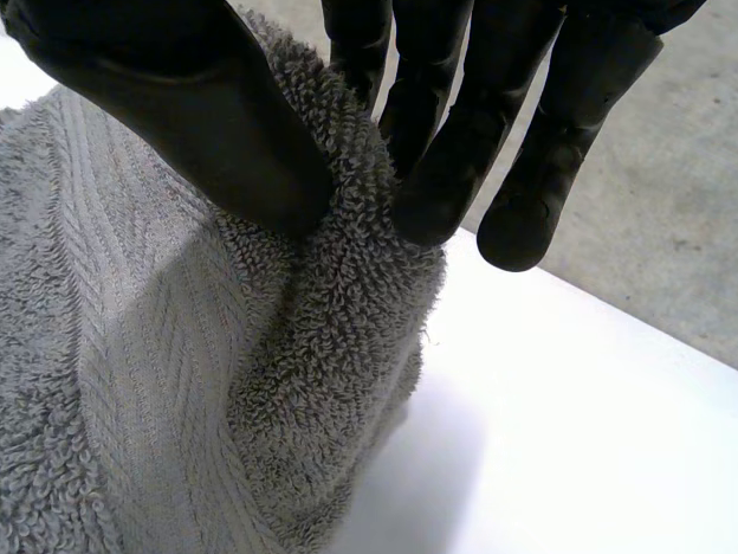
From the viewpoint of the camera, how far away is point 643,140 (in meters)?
0.556

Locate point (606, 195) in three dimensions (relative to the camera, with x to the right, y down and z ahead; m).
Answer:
(0.301, -0.103, 0.588)

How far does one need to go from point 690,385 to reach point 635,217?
0.207 m

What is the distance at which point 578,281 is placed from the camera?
62.5 centimetres

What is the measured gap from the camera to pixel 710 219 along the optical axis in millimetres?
547

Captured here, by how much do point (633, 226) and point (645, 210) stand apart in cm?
2.4

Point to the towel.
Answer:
(170, 407)

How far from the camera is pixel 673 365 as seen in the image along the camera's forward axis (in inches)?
20.90

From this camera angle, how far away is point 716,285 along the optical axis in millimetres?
560

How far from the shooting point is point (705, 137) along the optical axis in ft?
1.739

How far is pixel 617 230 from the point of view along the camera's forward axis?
23.31 inches

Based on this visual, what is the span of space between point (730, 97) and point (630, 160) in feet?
0.367

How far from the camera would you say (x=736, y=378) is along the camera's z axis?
55.3 centimetres

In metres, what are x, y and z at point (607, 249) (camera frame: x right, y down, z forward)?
(0.309, -0.036, 0.603)

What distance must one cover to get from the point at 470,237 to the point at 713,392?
32.7cm
